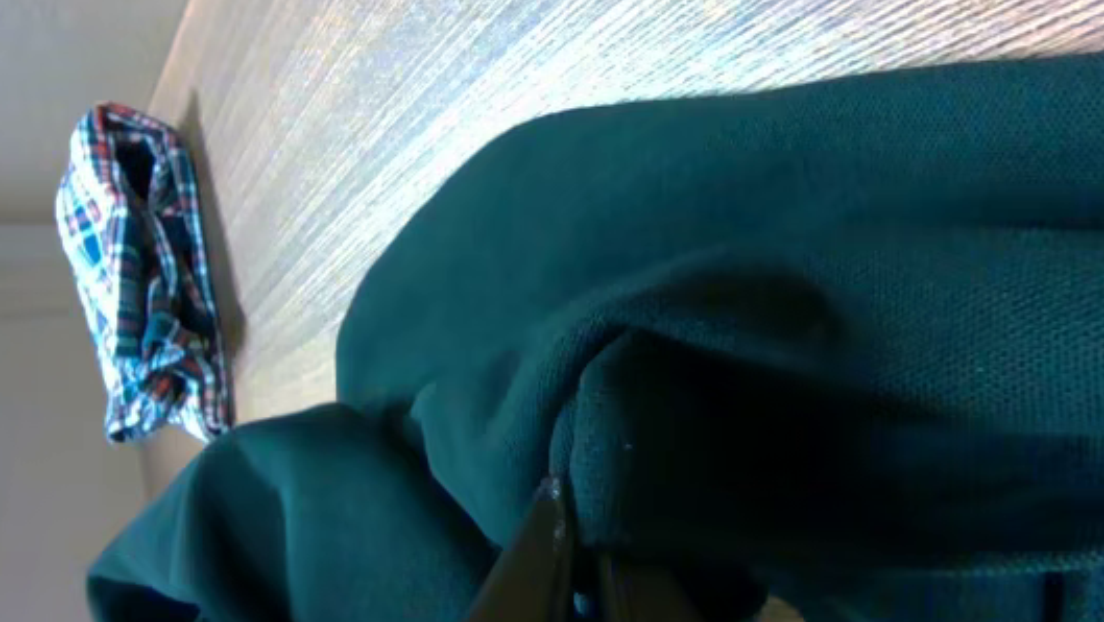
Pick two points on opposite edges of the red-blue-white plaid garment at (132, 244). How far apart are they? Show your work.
Actual size ≈ 23.5 cm
Edge pixels: (109, 105), (163, 422)
Apparent size = √((163 - 109)² + (422 - 105)²) = 322 px
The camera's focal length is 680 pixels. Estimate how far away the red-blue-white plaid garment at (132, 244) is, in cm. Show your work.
Depth = focal length · actual size / apparent size = 680 · 23.5 / 322 = 49.6 cm
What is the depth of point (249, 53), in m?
0.41
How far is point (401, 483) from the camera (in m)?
0.17
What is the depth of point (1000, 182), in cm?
11.7
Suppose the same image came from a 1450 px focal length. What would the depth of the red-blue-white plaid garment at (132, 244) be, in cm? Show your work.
Depth = focal length · actual size / apparent size = 1450 · 23.5 / 322 = 105.8 cm
